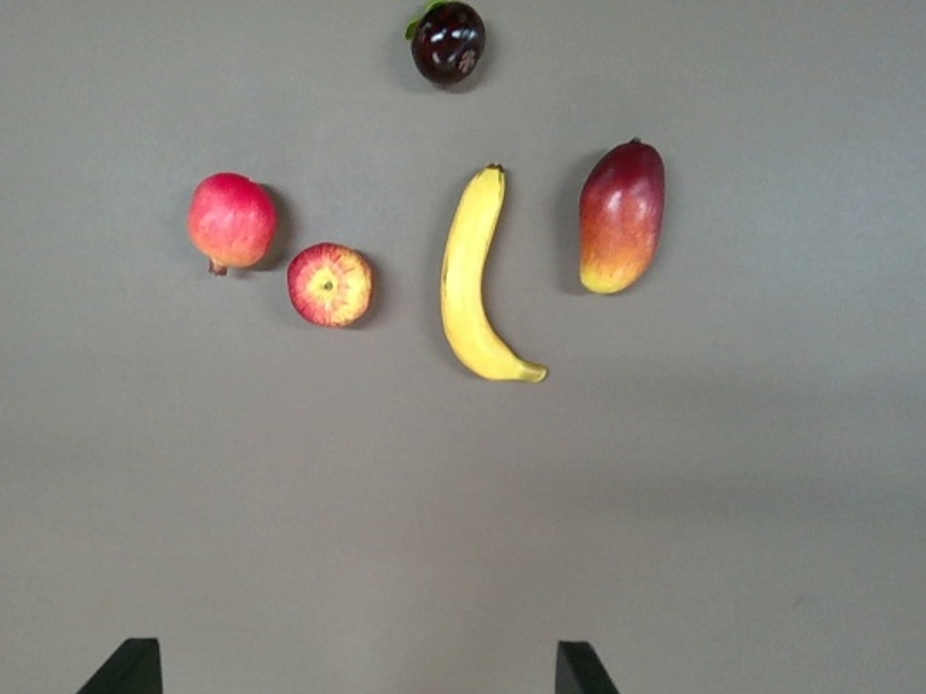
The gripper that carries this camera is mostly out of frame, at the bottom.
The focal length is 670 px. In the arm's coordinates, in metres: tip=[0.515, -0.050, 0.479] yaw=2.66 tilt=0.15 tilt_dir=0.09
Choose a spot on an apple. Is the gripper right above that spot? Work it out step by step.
Apple: at (327, 276)
Going straight down, the gripper lands at: (451, 402)
Error right in the picture ≈ -0.100 m
Error up in the picture ≈ 0.118 m
Picture right, in the arm's axes = (cos(yaw), sin(yaw)) = (cos(2.66), sin(2.66)) = (-0.886, 0.463)
Picture up, in the arm's axes = (-sin(yaw), cos(yaw)) = (-0.463, -0.886)
Move = error right × picture right + error up × picture up = -0.100 × (-0.886, 0.463) + 0.118 × (-0.463, -0.886) = (0.034, -0.151) m
Target = tip + move = (0.515, -0.050) + (0.034, -0.151) = (0.549, -0.201) m
Distance to move = √(0.034² + (-0.151)²) = 0.155 m
Lined up (within 0.02 m)? 0.155 ≥ 0.02, so no
